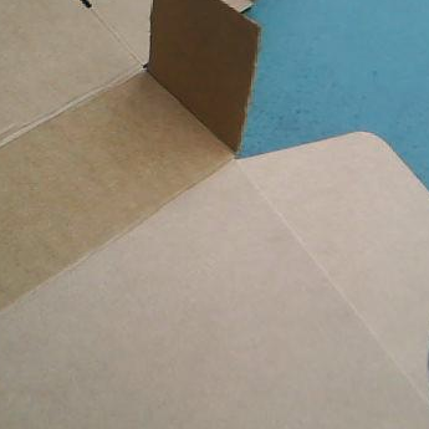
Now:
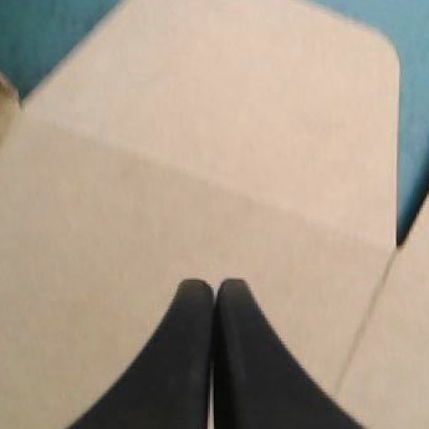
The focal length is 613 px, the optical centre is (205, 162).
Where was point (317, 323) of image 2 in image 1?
[227, 220]
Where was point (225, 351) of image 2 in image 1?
on the gripper
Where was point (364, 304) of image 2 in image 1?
[264, 211]
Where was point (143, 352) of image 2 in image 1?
on the gripper
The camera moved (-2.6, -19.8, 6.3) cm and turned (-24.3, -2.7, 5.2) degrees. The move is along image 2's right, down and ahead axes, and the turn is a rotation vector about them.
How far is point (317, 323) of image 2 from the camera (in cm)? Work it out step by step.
In image 1: (227, 220)
Lens distortion: small
Corrected for the turn = (227, 220) rotated by (24.3, 2.7, -5.2) degrees = (251, -52)
Parallax in y = -52 − 323 = -375 px
Pixels from centre = -52 − 162 = -214 px
Depth = (focal length × move down − pixels from centre × move ahead) / parallax = (613 × (-19.8) − (-214) × 6.3) / (-375) = (-12137.4 − (-1348.2)) / (-375) = -10789.2 / (-375) = 28.8 cm
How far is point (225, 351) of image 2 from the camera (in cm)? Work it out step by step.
In image 1: it moves with the camera, so can't triangulate
Estimated depth ≈ 9.2 cm
